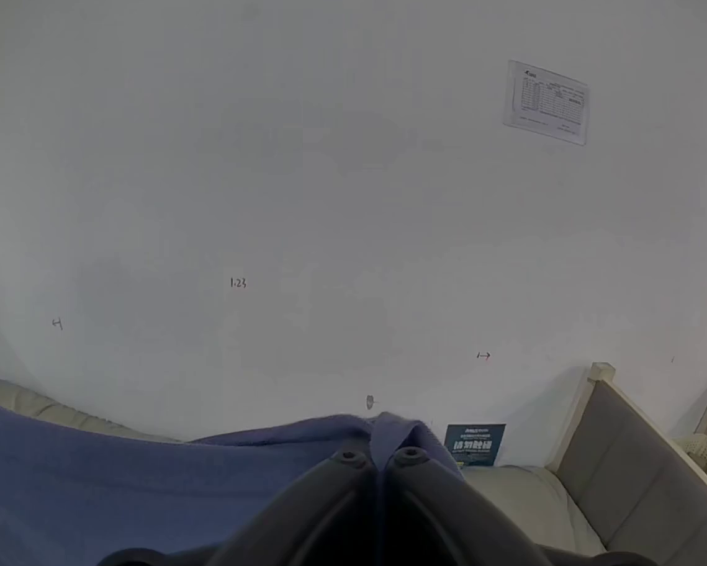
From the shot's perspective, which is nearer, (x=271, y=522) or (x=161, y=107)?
(x=271, y=522)

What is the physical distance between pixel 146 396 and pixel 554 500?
3.780ft

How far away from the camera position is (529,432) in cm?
88.3

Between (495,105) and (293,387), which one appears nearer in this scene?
(495,105)

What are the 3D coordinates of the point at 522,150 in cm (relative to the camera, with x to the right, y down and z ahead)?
(37.8, -30.4, 70.1)

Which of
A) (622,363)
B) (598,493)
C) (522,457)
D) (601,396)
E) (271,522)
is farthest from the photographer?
(522,457)

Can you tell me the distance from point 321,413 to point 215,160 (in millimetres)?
667

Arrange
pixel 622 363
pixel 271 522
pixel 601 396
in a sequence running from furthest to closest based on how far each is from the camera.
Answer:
1. pixel 622 363
2. pixel 601 396
3. pixel 271 522

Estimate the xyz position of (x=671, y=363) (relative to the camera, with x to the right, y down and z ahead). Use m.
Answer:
(1.043, 0.266, 0.819)

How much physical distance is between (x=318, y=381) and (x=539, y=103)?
855 millimetres

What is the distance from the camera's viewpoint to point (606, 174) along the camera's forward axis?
697 mm

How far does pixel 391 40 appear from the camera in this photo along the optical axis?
2.136 ft

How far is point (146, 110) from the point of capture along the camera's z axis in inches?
27.43

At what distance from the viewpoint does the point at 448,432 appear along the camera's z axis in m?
0.886

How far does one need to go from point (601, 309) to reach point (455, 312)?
417 mm

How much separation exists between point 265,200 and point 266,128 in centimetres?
15.9

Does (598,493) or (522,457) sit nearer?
(598,493)

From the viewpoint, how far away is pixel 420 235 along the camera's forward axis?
2.494 feet

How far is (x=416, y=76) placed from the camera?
67.2 centimetres

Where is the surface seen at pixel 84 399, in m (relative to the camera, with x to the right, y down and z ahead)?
(-0.881, 0.370, 0.894)

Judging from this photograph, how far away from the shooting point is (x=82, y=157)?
0.723 metres

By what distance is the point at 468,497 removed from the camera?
0.068 m

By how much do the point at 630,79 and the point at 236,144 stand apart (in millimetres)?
1000
